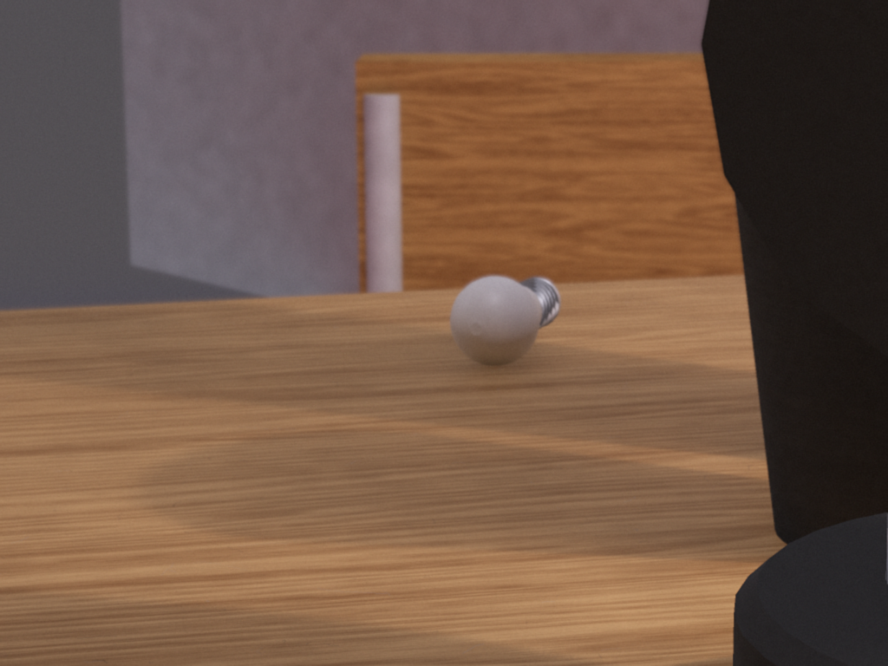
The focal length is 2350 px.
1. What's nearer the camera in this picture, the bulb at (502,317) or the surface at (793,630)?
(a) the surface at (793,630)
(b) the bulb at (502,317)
a
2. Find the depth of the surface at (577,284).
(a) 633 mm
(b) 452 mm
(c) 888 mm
c
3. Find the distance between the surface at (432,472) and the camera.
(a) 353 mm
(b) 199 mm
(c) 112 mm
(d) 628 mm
d
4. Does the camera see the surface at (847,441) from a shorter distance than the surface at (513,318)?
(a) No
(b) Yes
b
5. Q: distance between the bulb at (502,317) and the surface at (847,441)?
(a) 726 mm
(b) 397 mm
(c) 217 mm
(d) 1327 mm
c
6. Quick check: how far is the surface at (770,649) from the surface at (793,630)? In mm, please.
5 mm
